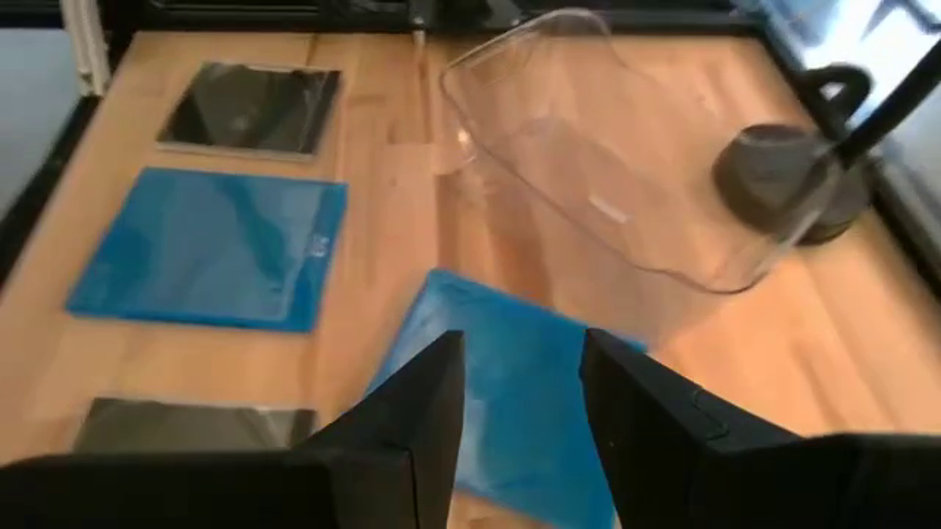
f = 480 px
the blue case near (213, 254) L-R distance from jaws ... 22.1 cm to the left
the blue case near (213, 254) offset from the jaw tips along pointing direction ... 25.6 cm
